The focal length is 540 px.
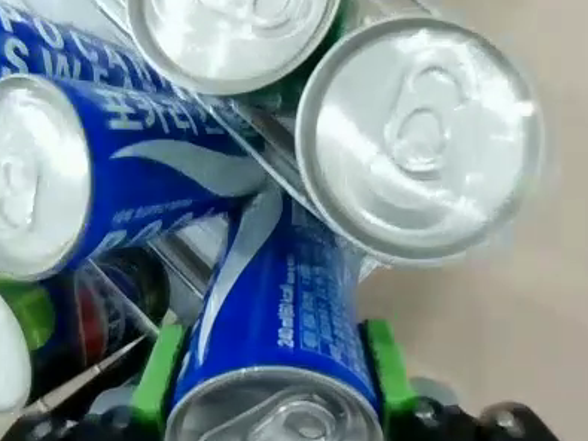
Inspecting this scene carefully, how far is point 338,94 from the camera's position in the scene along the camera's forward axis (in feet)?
0.358

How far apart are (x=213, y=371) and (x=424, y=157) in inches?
2.44

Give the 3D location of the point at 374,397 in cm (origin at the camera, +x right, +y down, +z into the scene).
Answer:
(1.7, 3.8, 11.1)

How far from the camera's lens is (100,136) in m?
0.112

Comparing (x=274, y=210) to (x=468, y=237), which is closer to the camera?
(x=468, y=237)

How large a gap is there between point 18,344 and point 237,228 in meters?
0.086

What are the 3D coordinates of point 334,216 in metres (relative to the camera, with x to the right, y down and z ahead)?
(0.008, -0.001, 0.113)

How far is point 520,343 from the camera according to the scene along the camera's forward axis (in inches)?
9.78

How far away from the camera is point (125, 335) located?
216 mm

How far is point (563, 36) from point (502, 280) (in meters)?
0.122

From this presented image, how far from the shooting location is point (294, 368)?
0.345 ft

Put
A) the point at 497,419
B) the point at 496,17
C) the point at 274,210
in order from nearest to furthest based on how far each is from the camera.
the point at 497,419 < the point at 274,210 < the point at 496,17

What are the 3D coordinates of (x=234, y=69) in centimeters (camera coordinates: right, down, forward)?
(-1.3, -3.3, 11.4)

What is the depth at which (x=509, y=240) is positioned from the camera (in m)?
0.243

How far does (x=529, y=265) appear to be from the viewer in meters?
0.243

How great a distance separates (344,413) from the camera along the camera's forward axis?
0.356 feet

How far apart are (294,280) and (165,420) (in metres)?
0.051

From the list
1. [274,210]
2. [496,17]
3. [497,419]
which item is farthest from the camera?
[496,17]

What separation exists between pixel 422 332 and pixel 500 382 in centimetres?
5.1

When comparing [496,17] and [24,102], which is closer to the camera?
[24,102]

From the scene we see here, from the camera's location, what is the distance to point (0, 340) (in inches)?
6.21

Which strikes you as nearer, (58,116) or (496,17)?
(58,116)

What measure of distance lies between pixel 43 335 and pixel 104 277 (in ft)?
0.150
